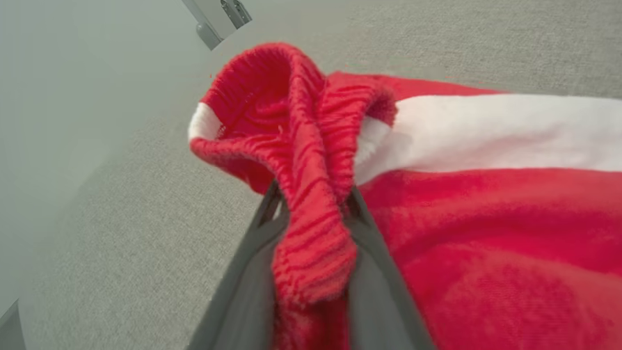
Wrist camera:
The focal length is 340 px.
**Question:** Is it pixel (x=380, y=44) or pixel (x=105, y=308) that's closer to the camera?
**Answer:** pixel (x=105, y=308)

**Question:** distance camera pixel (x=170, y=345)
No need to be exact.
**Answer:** ~9 inches

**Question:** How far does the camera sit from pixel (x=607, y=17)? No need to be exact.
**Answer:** ~9 inches

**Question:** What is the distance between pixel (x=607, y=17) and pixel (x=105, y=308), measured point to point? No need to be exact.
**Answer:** ~17 inches

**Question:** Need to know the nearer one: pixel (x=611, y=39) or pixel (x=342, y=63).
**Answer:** pixel (x=611, y=39)

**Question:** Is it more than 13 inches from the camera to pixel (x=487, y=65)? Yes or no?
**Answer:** no

